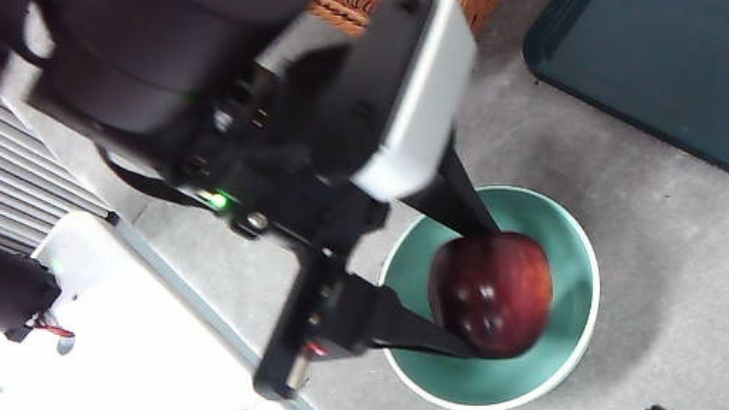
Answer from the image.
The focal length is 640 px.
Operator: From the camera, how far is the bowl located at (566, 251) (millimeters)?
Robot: Approximately 333 mm.
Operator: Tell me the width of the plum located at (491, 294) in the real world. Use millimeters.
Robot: Approximately 57 mm.
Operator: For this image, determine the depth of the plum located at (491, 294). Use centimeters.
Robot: Approximately 28.0 cm.
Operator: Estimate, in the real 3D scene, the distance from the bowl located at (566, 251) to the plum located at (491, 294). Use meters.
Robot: Approximately 0.071 m.
